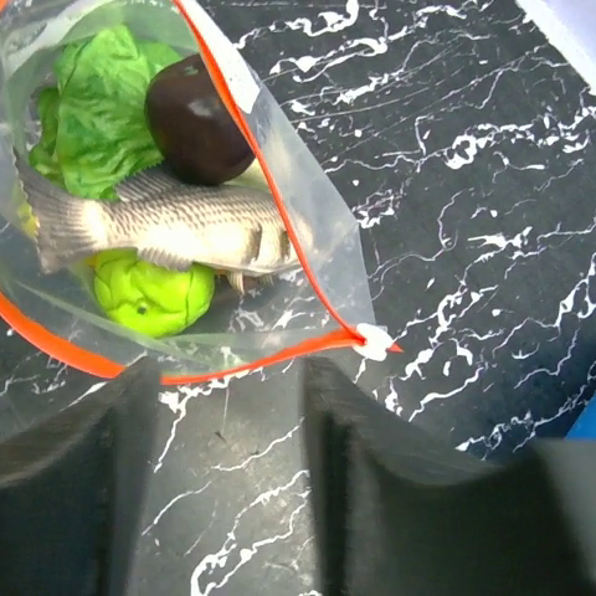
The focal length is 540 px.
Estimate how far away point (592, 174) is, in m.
0.498
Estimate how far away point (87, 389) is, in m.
0.360
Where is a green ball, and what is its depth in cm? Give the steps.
Pixel: (154, 298)
Opposite edges: (95, 283), (208, 308)
Span in pixels = √((208 − 95)² + (308 − 283)²) = 116 px
True span ≈ 6.0 cm
Distance from the camera = focal length × true span ÷ span in pixels = 540 × 6.0 ÷ 116 = 27.9 cm
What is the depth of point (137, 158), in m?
0.270
